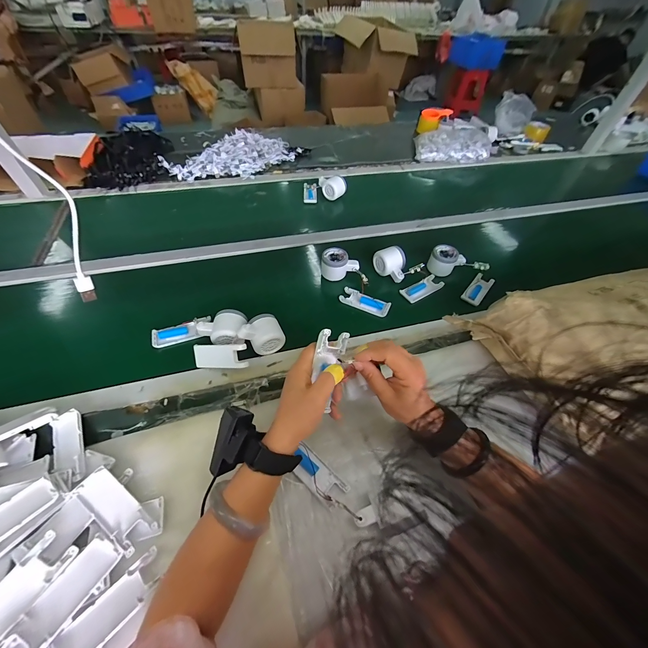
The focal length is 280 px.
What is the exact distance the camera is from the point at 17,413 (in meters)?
0.408

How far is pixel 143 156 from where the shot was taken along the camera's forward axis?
92.7 cm

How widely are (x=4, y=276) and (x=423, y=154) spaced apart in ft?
4.054

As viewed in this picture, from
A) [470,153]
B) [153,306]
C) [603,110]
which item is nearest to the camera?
[153,306]

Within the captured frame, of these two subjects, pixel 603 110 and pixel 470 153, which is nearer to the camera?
pixel 470 153

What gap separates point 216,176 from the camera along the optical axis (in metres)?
0.901

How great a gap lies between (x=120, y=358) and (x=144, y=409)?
0.343 meters

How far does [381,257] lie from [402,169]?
0.545 m

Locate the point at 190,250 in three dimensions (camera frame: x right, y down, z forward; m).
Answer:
(-0.324, -0.178, 0.681)

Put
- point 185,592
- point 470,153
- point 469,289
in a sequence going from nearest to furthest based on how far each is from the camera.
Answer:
point 185,592, point 469,289, point 470,153

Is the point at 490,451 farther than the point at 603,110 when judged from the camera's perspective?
No

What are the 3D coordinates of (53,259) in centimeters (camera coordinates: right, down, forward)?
(-65.7, -15.8, 68.4)

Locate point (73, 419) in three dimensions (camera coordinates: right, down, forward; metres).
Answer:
(-0.361, 0.137, 0.406)

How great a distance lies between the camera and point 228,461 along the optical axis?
30.1cm

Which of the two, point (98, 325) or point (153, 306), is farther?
point (153, 306)

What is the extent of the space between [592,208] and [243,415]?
159.3 centimetres

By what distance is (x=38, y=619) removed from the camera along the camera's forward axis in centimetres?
27.4

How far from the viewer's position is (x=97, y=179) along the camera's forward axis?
0.830m

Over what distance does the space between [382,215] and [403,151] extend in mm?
427

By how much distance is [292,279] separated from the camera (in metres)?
0.794

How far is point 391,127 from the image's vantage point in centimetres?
116.8

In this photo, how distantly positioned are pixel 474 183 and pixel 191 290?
1.093 metres

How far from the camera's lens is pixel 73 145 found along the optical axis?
2.962 ft
